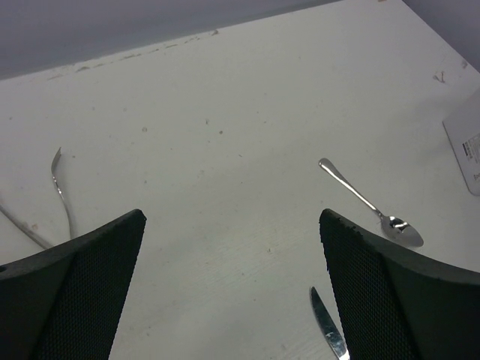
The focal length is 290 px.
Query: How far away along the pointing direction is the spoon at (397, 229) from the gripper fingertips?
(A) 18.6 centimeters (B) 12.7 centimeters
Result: B
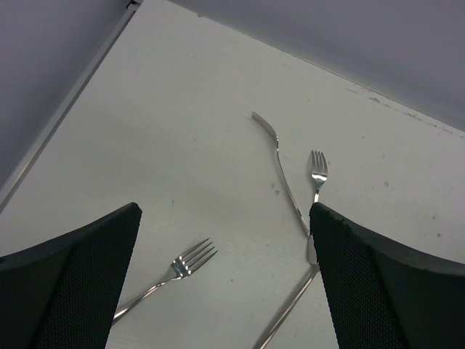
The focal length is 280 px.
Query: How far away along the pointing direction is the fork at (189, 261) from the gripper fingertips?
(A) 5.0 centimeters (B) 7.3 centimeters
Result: B
